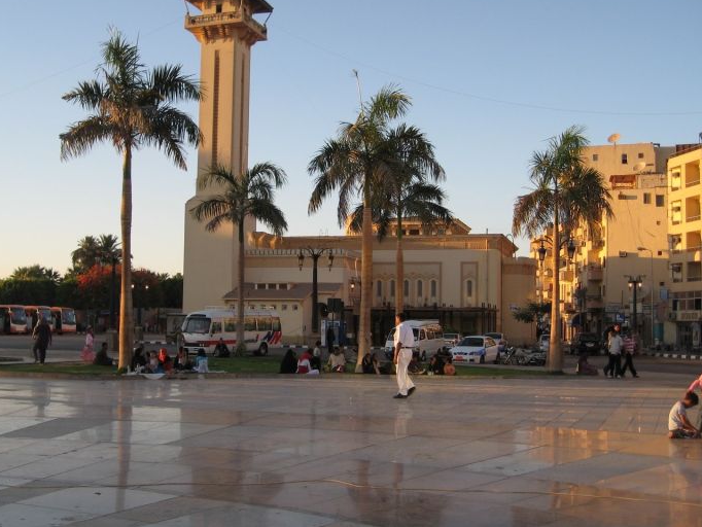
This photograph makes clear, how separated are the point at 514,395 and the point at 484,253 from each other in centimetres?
5617

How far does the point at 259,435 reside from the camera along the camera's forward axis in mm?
12096

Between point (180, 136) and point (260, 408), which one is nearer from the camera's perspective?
point (260, 408)

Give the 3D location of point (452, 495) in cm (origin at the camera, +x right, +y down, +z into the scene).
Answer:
(100, 229, 853)

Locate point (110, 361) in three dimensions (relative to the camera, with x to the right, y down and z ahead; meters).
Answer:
(-7.85, 3.21, 28.03)

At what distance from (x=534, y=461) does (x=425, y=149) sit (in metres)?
19.9

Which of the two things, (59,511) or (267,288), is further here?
(267,288)

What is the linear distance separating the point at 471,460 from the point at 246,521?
3.56 m

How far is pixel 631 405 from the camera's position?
16257mm

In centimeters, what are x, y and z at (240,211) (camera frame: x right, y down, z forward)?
(-508, -238, 3951)

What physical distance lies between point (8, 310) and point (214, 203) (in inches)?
1630

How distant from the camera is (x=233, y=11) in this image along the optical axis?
7006 centimetres

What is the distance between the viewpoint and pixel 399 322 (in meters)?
17.3

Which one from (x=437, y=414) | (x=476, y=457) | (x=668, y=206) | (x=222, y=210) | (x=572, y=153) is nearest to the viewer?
(x=476, y=457)

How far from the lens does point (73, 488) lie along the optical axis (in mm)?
8993

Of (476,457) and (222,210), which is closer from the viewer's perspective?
(476,457)

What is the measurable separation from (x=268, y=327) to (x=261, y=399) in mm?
28032

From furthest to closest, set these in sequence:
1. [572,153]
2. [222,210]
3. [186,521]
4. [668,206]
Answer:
[668,206], [222,210], [572,153], [186,521]

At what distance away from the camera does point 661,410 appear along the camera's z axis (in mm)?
15300

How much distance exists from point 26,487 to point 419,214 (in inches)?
1363

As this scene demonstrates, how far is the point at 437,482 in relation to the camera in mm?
9132

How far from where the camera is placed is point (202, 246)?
71.6m

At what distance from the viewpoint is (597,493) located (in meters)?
8.49
